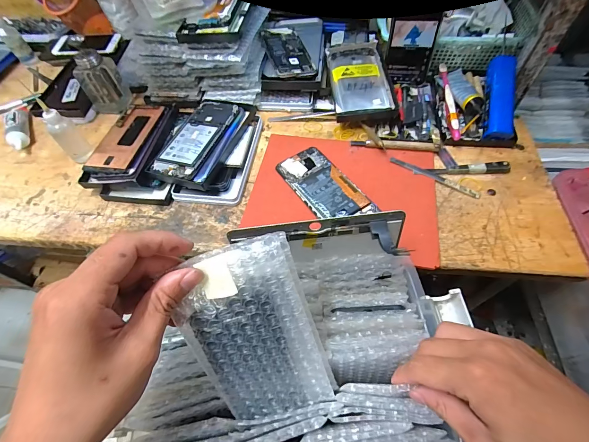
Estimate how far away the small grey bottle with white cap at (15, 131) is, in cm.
53.3
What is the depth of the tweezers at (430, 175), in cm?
43.8
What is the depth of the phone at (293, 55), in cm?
53.5
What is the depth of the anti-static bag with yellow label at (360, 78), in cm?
52.1
